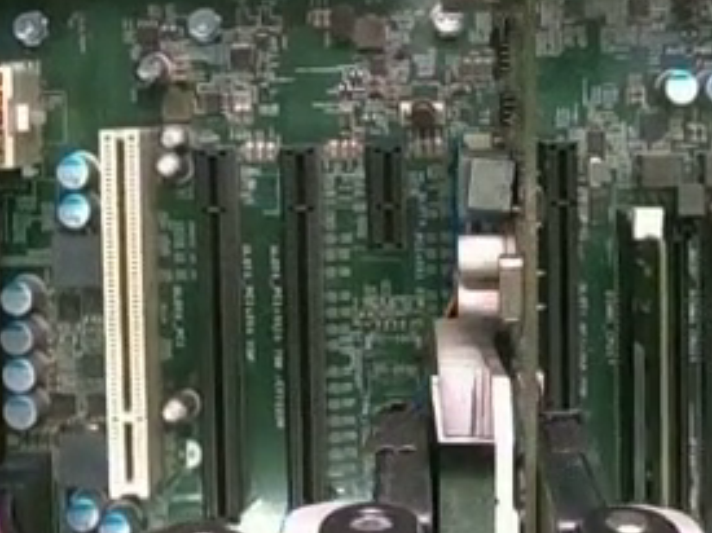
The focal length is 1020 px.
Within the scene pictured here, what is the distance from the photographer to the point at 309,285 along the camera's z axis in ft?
0.80

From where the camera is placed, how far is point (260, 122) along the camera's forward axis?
0.24 metres

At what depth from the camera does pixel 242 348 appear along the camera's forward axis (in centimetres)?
25.2

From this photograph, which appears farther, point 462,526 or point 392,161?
point 392,161

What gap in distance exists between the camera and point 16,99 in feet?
0.75

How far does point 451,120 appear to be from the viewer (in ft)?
0.80

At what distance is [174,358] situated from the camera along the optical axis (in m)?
0.25

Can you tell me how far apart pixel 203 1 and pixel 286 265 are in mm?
67

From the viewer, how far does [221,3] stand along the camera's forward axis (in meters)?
0.24

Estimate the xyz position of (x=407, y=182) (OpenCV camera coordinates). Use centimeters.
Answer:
(1.3, -2.0, 24.5)

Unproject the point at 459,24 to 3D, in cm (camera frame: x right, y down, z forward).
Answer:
(2.5, -5.8, 24.0)

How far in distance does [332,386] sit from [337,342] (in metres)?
0.01

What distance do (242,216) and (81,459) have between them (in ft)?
0.23

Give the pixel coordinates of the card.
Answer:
(475,412)

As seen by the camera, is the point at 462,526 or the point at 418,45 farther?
the point at 418,45

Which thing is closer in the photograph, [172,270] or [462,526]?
[462,526]

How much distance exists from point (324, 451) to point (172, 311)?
0.05m

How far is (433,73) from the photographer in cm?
24.2
